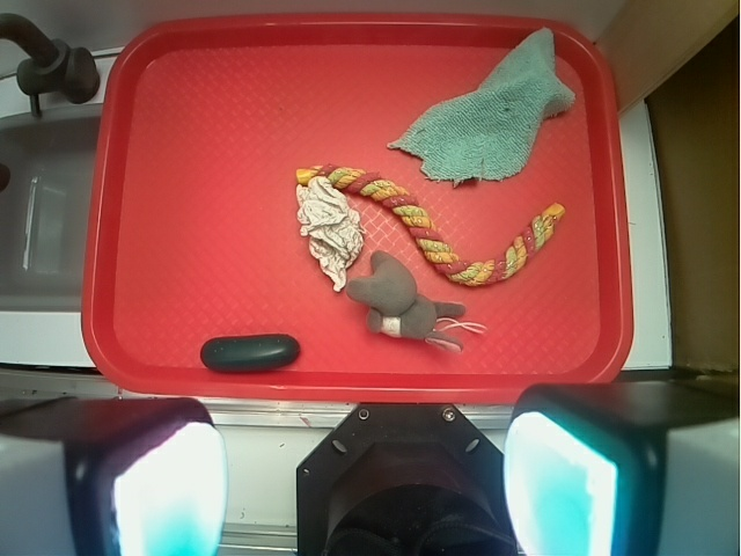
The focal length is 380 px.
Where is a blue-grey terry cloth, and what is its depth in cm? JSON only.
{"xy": [497, 115], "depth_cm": 27.7}
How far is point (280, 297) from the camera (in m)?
0.28
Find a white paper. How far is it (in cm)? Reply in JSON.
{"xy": [327, 231], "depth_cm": 25.7}
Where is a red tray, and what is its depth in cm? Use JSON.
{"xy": [173, 93], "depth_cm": 30.2}
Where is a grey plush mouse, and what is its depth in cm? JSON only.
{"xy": [400, 301], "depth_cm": 24.4}
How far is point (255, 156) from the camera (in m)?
0.29
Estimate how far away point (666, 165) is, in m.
0.28
